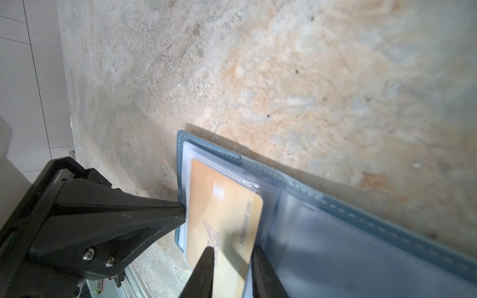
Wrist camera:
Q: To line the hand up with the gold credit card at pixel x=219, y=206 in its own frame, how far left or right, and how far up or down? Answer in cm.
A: left 0.5 / up 2.2
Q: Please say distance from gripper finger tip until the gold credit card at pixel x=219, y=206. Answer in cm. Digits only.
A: 2.6
